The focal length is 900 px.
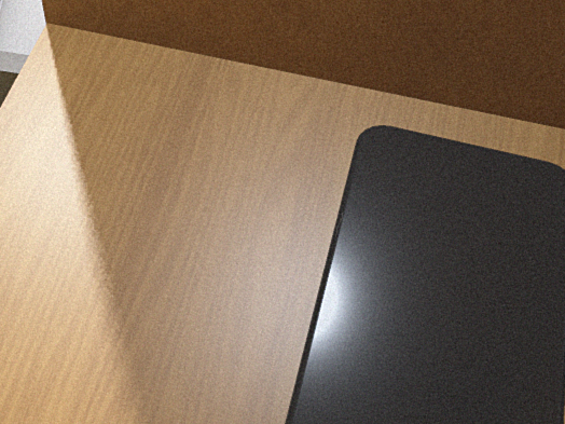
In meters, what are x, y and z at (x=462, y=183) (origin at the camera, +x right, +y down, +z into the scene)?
(0.058, -0.009, 0.294)

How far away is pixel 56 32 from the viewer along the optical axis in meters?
0.331

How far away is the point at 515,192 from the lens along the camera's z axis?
0.294 m

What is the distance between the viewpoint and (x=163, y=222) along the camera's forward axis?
287 millimetres

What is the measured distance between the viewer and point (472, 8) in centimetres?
28.7

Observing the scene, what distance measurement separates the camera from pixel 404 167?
296 millimetres

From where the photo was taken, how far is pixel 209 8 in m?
0.310

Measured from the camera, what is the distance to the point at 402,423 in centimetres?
24.6

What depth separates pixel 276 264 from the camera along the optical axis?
28.1 centimetres

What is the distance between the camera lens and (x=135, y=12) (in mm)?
320
